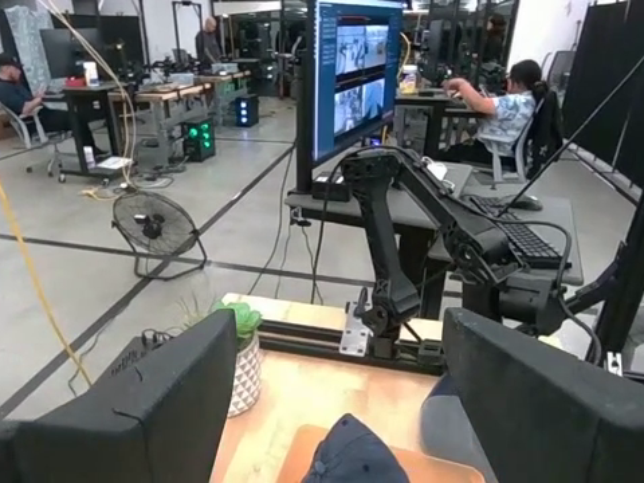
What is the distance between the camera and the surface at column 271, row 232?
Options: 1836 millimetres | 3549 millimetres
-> 3549 millimetres
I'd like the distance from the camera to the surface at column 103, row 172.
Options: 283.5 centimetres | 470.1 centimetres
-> 470.1 centimetres
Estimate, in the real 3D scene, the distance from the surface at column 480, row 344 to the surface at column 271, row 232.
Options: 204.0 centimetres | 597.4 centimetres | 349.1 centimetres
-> 349.1 centimetres
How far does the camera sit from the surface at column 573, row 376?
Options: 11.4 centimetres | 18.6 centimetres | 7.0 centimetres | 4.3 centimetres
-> 7.0 centimetres
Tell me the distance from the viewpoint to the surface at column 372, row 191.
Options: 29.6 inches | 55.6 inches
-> 29.6 inches
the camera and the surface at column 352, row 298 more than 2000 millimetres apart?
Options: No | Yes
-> Yes
